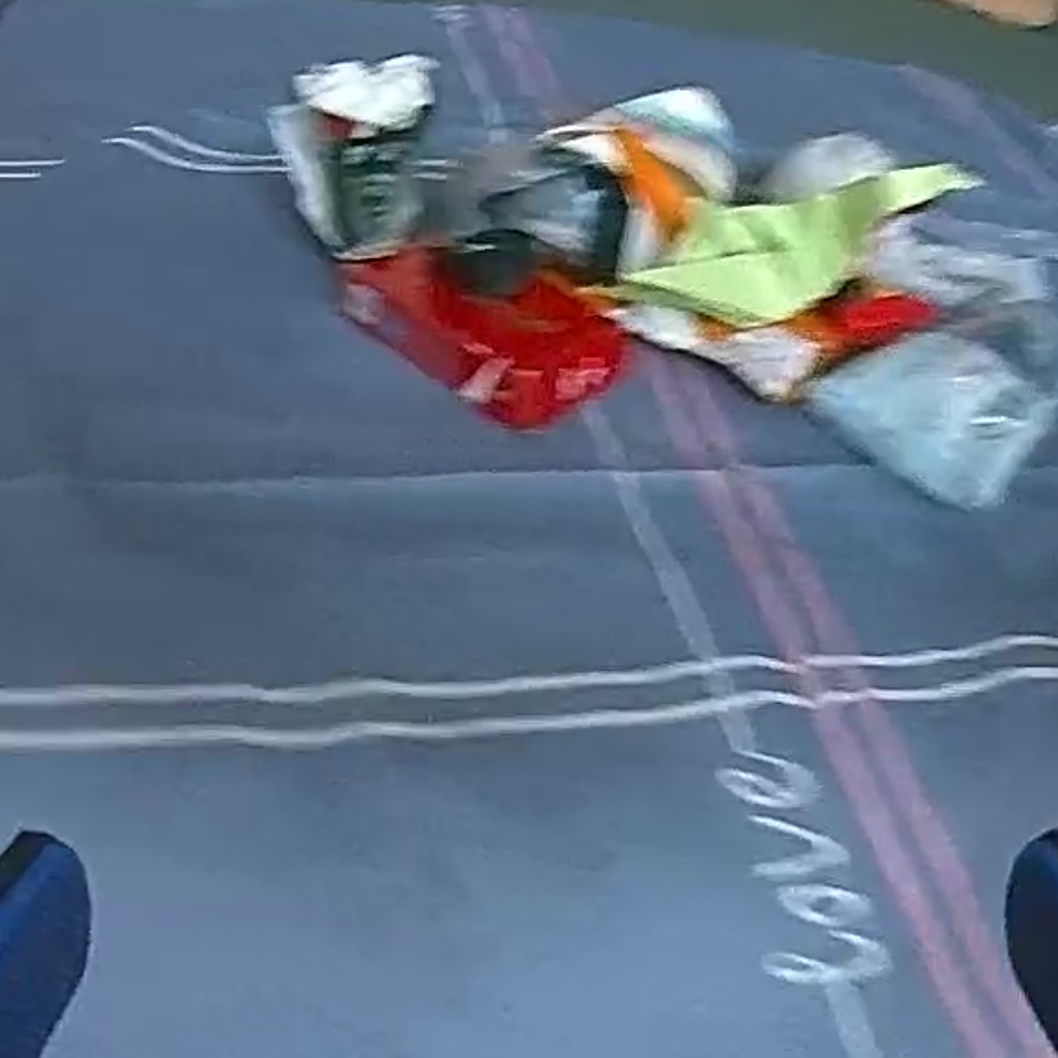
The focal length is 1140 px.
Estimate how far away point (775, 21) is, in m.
0.825
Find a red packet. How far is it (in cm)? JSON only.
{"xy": [542, 351], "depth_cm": 38.1}
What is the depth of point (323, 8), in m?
0.664
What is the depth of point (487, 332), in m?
0.383
